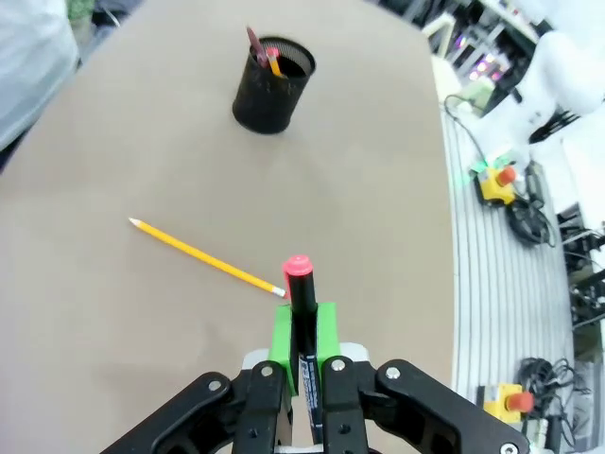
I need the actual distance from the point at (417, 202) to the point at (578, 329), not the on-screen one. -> Best guess: 0.730 m.
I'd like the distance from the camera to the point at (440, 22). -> 1.031 m, roughly.
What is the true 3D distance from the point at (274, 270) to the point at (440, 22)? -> It comes to 1.187 m.
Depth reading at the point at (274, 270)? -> Roughly 0.365 m.
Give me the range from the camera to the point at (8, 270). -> The camera is 0.258 m from the point at (8, 270).
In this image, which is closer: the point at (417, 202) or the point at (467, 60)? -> The point at (417, 202) sits closer.
